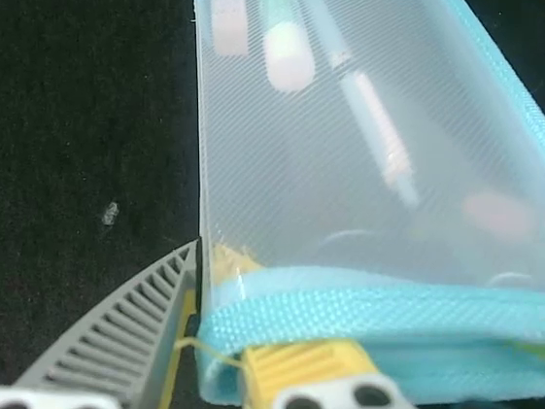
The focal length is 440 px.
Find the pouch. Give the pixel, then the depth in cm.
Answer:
(335, 207), 18.4 cm

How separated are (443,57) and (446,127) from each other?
0.122 feet

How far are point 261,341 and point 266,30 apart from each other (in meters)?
0.165

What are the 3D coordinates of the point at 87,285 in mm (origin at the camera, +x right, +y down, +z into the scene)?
(-102, 45, 242)

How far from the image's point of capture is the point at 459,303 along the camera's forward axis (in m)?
0.102

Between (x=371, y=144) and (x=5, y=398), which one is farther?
(x=371, y=144)

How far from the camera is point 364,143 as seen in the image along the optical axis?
0.197 m

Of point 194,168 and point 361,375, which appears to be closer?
point 361,375

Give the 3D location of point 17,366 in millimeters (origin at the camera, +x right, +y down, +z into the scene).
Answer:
(-142, 90, 241)

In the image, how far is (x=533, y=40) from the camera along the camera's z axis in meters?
0.251

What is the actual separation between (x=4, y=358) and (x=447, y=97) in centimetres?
26.9

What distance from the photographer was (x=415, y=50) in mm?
216

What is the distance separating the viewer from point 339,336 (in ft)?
0.298

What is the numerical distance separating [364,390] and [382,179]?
0.128m

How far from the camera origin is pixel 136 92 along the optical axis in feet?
0.788

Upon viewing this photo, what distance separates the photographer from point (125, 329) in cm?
9.6

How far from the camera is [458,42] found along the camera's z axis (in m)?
0.217

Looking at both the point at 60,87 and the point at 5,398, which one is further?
the point at 60,87
